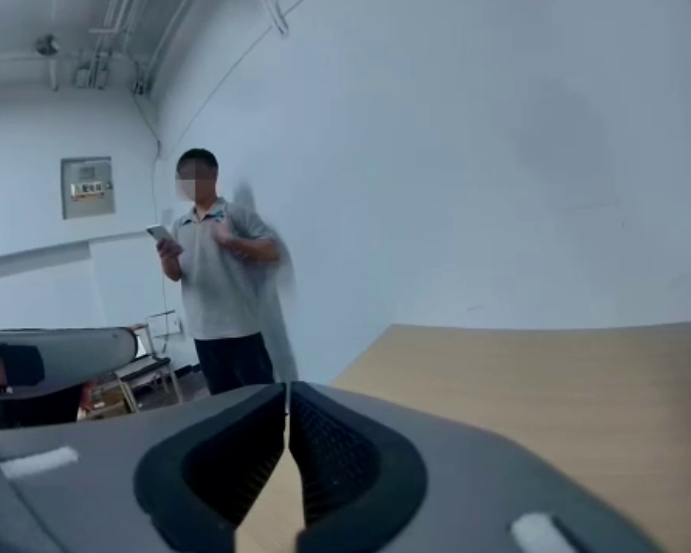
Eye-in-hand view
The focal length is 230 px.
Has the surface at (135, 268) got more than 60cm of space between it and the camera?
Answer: Yes
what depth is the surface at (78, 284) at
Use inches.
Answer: 44.1in
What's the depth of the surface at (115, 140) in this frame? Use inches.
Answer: 48.0in
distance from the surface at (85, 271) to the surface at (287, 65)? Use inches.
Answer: 81.7in
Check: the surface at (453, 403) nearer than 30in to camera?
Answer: Yes
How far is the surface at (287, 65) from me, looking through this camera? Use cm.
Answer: 74.1cm
